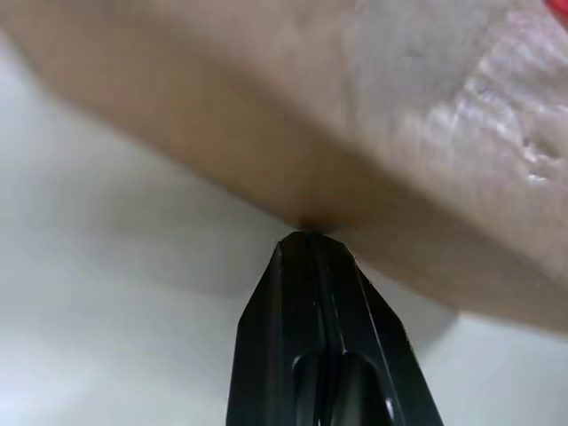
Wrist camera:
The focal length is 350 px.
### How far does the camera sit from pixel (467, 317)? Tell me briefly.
Roughly 12.0 centimetres.

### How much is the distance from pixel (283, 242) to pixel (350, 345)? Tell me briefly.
It's about 2.6 centimetres.

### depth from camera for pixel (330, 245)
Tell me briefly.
7.5 centimetres from the camera.

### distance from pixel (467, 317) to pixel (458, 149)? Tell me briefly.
Around 8.7 centimetres, point to point.

